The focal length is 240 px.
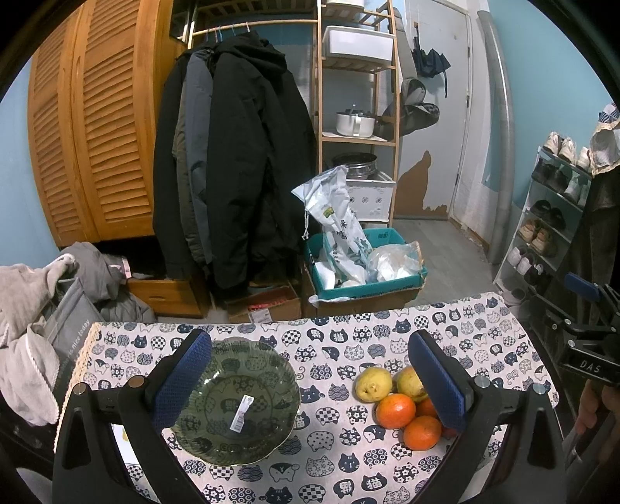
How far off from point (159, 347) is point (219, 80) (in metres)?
0.67

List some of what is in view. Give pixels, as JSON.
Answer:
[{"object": "green glass bowl", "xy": [236, 401]}]

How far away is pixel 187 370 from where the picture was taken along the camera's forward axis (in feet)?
0.28

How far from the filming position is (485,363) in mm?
396

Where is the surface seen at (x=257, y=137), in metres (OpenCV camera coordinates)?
(-0.131, -0.321, 0.546)

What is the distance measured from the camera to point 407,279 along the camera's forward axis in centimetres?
66.4

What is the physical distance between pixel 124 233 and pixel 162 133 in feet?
1.35

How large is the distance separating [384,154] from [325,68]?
512mm

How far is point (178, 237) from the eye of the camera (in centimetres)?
62.5

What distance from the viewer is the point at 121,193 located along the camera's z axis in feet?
1.96

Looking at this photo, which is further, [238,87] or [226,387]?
[238,87]

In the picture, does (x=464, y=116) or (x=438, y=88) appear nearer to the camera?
(x=438, y=88)

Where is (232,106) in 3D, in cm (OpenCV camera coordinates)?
(-18.9, -38.7, 48.2)

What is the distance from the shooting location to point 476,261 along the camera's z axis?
1.35m

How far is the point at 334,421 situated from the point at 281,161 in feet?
2.02

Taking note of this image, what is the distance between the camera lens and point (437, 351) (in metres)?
0.09

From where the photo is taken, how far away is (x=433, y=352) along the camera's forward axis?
0.09m
